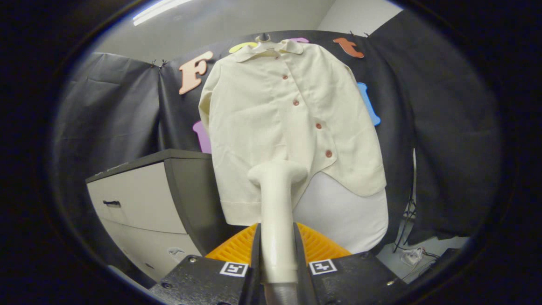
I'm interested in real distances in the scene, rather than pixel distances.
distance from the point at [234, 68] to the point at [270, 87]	15 cm.
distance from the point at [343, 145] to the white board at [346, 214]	19 cm.
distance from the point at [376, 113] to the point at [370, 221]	71 cm.
